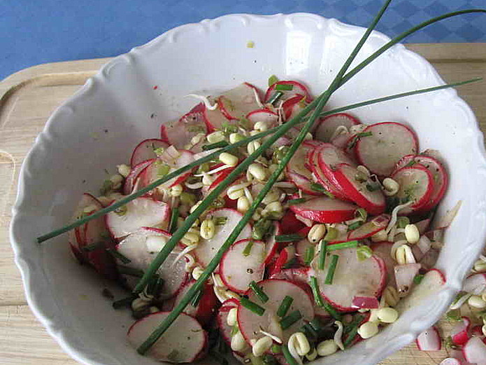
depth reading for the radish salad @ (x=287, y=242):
0.424 meters
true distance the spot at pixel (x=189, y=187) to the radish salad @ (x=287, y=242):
0.056 meters
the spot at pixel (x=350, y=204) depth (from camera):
0.428 meters
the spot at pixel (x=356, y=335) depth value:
0.404 meters
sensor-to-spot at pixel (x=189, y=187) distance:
0.440 meters
